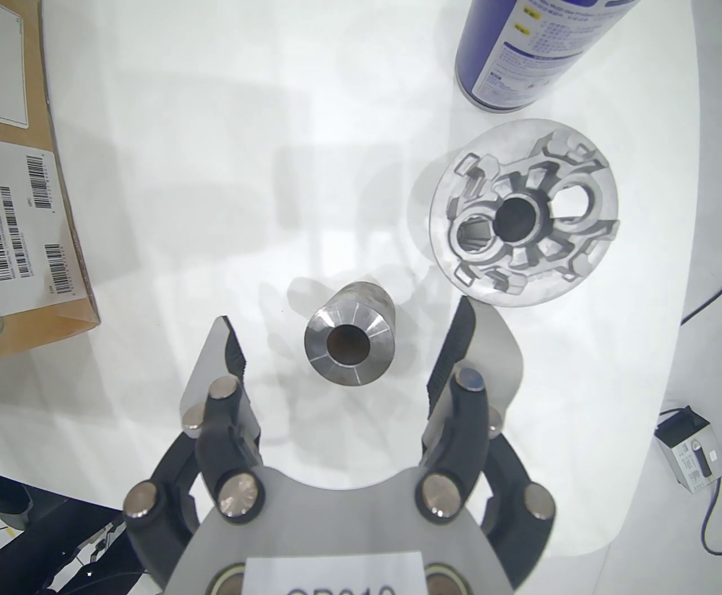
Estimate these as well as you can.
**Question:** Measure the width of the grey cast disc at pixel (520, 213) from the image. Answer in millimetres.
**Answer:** 58 mm

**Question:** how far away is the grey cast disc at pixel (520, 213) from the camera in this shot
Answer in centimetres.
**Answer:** 8.9 cm

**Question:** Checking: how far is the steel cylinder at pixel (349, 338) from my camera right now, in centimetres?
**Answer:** 11.5 cm

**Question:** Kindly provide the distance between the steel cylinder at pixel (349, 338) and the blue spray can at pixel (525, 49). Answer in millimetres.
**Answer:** 118 mm

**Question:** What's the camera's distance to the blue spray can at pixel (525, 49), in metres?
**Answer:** 0.078 m

